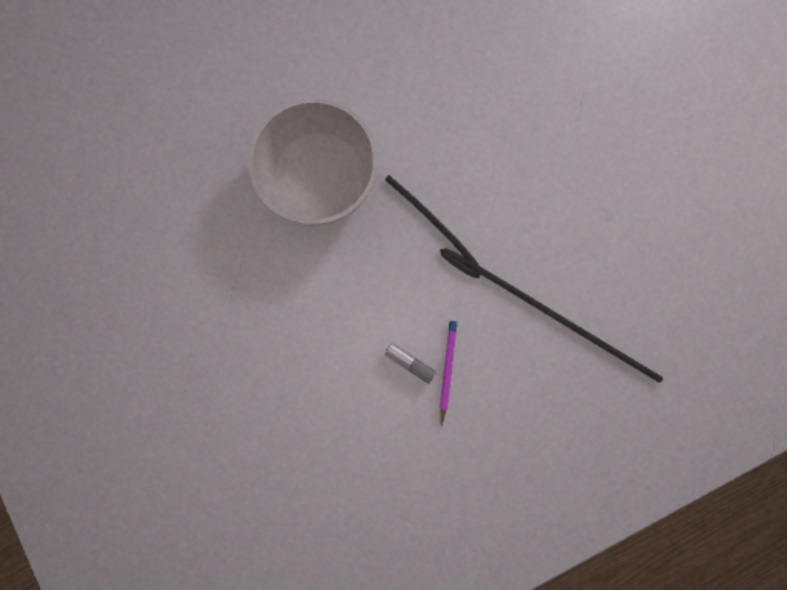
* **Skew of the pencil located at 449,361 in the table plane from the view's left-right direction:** 83°
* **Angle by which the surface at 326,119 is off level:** 75°
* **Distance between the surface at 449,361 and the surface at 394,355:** 5.3 cm
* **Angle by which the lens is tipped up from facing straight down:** 5°
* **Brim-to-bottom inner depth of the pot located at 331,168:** 4.4 cm
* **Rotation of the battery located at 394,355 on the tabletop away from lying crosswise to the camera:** 33°
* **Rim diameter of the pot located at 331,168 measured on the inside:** 10.8 cm
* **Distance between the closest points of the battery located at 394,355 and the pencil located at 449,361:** 0.7 cm
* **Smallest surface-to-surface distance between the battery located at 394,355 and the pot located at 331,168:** 12.4 cm
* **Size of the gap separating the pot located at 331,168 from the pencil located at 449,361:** 13.7 cm
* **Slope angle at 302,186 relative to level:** 0°
